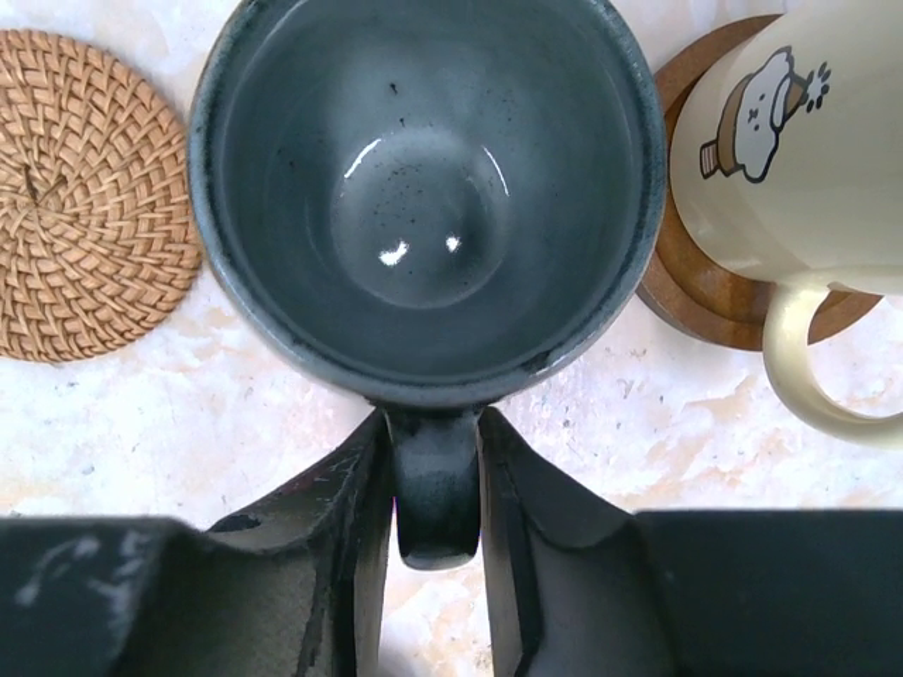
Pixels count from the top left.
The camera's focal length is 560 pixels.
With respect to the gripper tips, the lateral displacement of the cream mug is 8 centimetres to the right.
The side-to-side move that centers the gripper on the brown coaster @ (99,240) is 11 centimetres to the left.
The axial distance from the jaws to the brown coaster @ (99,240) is 5 centimetres.
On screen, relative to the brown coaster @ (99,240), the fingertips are lower.
